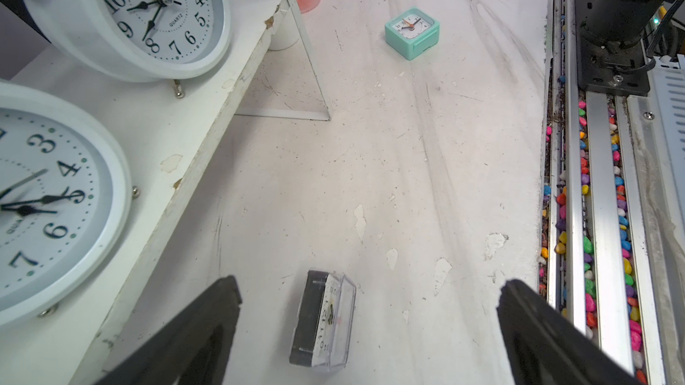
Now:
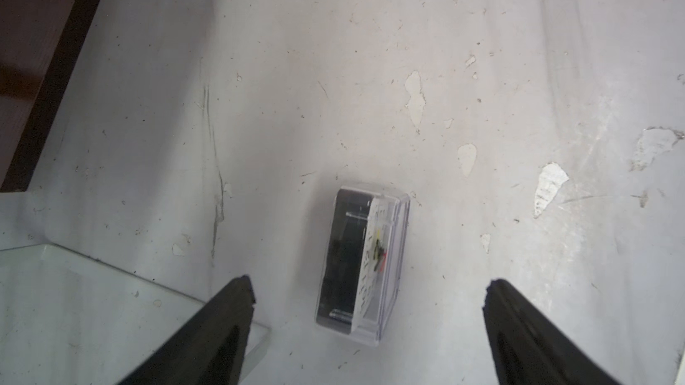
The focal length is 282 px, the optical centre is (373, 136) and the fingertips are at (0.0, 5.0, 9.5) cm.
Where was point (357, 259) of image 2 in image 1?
[317, 311]
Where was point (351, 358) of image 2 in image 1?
out of view
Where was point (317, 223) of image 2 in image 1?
[289, 314]
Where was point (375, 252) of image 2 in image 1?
[330, 313]
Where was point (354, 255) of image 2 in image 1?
[315, 308]
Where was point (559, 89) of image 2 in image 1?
[441, 213]
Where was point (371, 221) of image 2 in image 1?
[327, 291]
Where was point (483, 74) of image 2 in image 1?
[399, 205]
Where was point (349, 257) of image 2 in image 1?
[312, 309]
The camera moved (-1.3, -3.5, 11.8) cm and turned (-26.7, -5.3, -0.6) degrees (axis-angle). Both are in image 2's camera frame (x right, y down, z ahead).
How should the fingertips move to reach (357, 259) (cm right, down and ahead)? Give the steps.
In image 1: (317, 311)
Lens distortion: small
Without the rotation = (317, 311) rotated by (26.7, 5.3, 0.6) degrees = (349, 160)
Parallax in y = 160 - 259 = -99 px
Pixels from centre = 160 - 136 = 24 px
Depth = (focal length * move down - pixels from centre * move ahead) / parallax = (282 * (-3.5) - 24 * 11.8) / (-99) = (-987 - 283.2) / (-99) = -1270.2 / (-99) = 12.8 cm
Right of the camera ≈ -0.7 cm
Down from the camera ≈ 5.2 cm
From the fingertips = (right, down, depth) - fingertips = (-0.7, 5.2, 12.8) - (0.0, 5.0, 9.5) = (-0.7, 0.2, 3.3) cm
Between the fingers? no
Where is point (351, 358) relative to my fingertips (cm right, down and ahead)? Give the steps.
In image 1: out of view, so can't triangulate
Depth ≈ 16.9 cm
Right of the camera ≈ -1.3 cm
Down from the camera ≈ 12.5 cm
From the fingertips = (right, down, depth) - fingertips = (-1.3, 12.5, 16.9) - (0.0, 5.0, 9.5) = (-1.3, 7.5, 7.4) cm
Between the fingers? no
